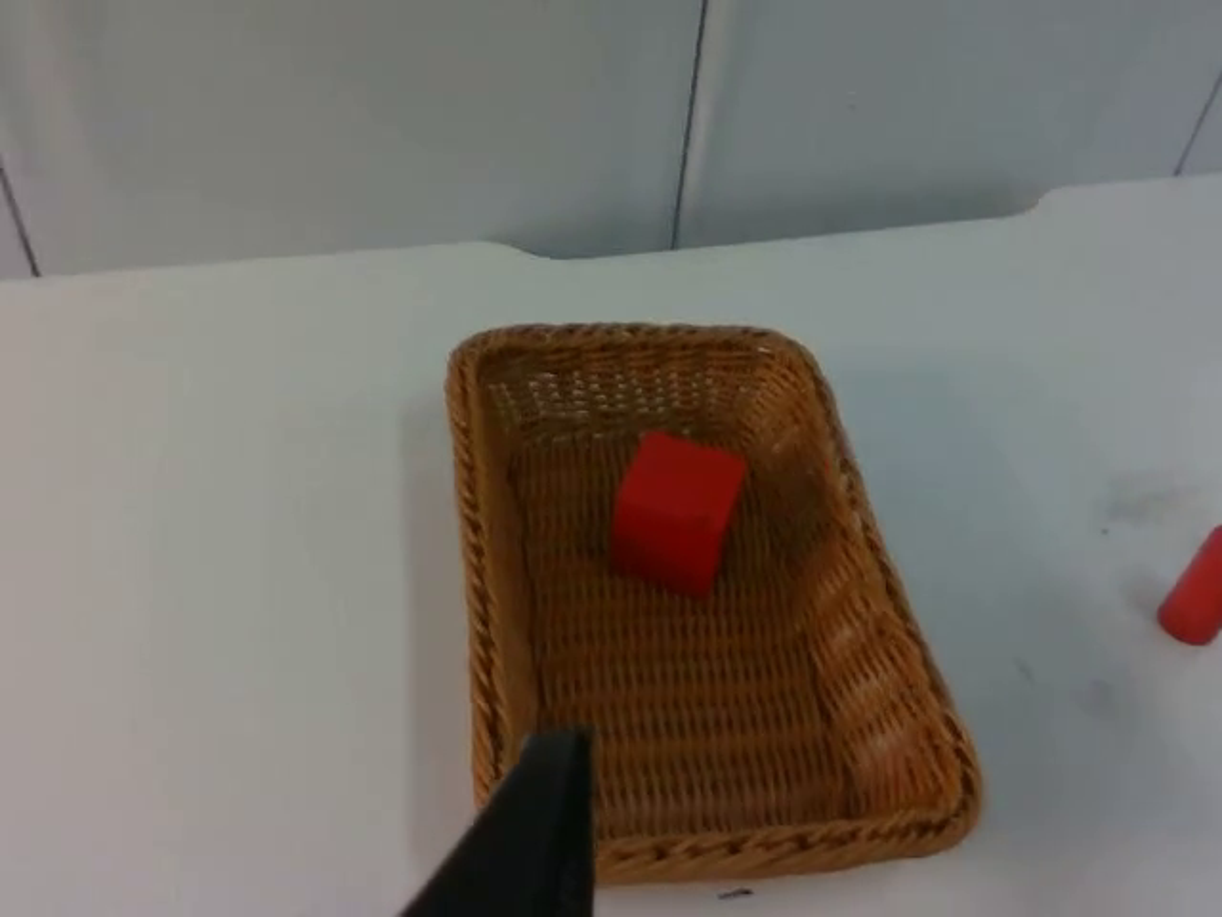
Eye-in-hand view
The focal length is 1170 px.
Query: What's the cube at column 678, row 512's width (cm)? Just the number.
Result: 5.1
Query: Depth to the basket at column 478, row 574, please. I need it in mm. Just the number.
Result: 474
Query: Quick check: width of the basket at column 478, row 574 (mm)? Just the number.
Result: 183
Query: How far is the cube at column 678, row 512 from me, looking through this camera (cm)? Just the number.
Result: 50.3
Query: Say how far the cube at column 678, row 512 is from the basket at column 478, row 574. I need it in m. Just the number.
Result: 0.091
